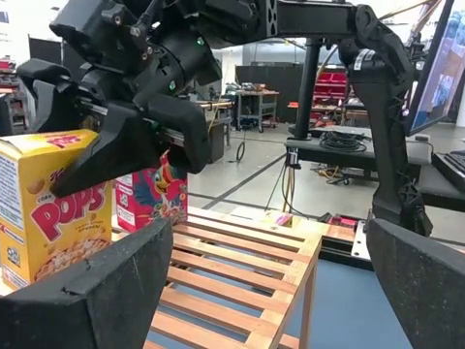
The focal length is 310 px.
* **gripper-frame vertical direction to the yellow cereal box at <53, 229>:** Down.
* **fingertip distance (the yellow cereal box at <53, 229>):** 0.208 meters.
